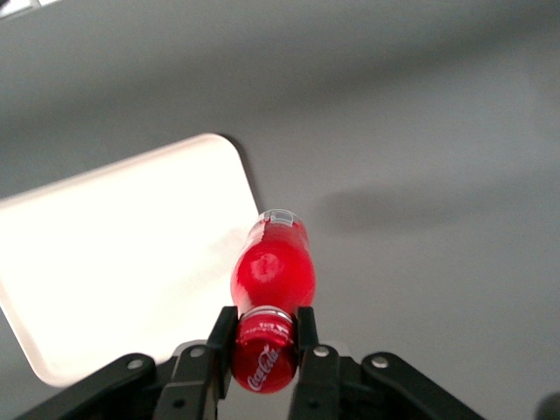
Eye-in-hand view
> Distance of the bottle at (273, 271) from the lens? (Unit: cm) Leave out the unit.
16.5
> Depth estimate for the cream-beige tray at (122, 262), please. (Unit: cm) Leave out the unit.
42.3
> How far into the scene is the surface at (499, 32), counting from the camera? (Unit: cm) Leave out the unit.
35.8
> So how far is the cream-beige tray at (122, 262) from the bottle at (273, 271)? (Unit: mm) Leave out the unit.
328
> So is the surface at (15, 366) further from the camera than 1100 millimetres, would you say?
no
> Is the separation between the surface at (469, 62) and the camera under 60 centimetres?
yes
